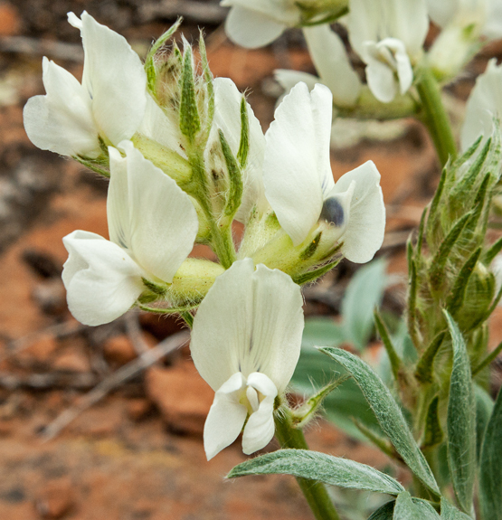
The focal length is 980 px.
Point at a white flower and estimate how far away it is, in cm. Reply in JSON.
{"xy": [246, 351], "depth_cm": 10.4}
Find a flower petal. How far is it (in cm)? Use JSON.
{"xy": [299, 159], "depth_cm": 10.4}
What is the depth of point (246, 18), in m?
0.162
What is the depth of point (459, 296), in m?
0.120
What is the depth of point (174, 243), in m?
0.101
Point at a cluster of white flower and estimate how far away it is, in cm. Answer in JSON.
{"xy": [198, 199], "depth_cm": 10.9}
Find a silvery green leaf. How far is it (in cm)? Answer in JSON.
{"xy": [460, 420], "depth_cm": 11.4}
